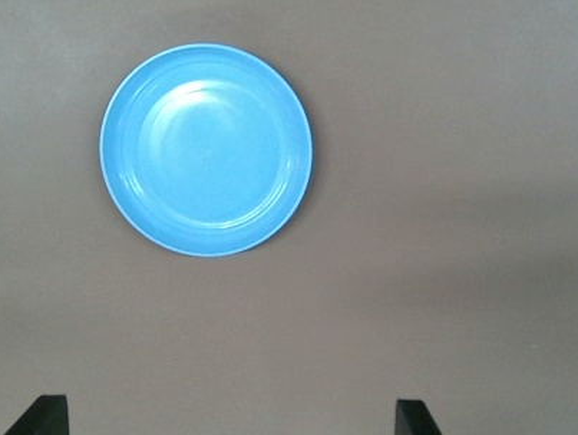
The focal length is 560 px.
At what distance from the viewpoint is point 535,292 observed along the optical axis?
1.878 ft

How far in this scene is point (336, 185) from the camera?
1.801 ft

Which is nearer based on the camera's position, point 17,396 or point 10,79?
point 10,79

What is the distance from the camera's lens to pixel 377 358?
0.587 m

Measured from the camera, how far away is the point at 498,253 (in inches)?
22.19

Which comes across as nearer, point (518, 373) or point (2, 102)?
point (2, 102)

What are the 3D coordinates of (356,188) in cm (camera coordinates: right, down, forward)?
(6.6, -2.8, 54.9)

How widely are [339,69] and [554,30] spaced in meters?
0.204

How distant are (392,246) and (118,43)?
1.090 ft

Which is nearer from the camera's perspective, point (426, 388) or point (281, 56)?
point (281, 56)

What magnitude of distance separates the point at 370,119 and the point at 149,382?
1.177ft

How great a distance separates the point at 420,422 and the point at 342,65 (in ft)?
1.436

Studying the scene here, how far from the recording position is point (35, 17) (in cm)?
51.6

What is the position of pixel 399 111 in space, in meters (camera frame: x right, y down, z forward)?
(0.106, -0.102, 0.534)

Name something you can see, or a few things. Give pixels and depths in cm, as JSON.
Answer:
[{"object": "plate", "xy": [208, 151], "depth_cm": 53.3}]

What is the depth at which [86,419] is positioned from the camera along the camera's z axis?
1.978 ft

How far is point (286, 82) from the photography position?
50.7 cm

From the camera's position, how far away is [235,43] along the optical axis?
52.1 centimetres
